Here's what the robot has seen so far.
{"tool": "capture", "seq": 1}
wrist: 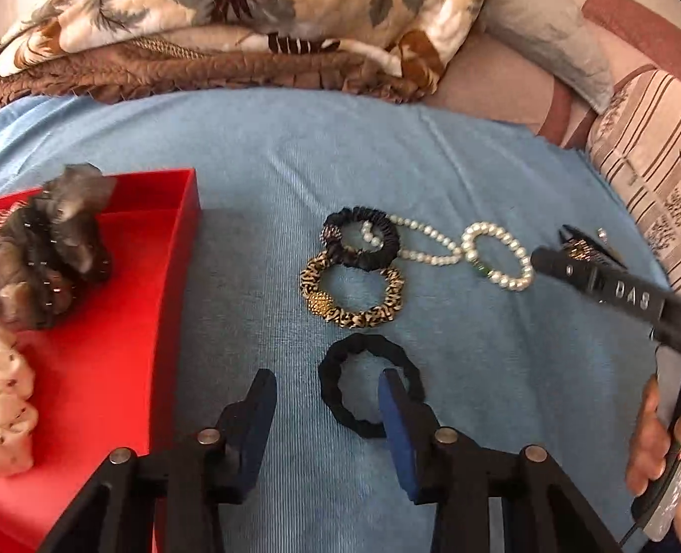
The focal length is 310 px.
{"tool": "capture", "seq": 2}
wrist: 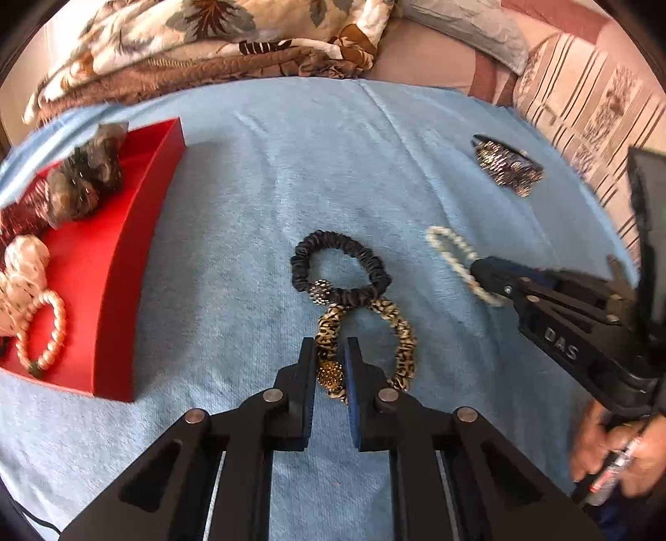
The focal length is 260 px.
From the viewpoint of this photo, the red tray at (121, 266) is 106 millimetres away.
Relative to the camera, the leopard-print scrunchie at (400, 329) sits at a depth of 133 millimetres.
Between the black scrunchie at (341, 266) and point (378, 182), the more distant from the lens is point (378, 182).
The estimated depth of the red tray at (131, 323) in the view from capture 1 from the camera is 135 millimetres.
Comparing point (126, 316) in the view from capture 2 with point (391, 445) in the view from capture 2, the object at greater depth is point (126, 316) in the view from capture 2.
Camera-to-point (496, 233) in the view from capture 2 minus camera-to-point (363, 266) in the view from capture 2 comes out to 37 millimetres.
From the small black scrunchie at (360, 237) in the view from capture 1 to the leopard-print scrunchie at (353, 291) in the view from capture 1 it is 41 millimetres.
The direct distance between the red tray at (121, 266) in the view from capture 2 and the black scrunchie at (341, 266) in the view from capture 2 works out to 132 millimetres.
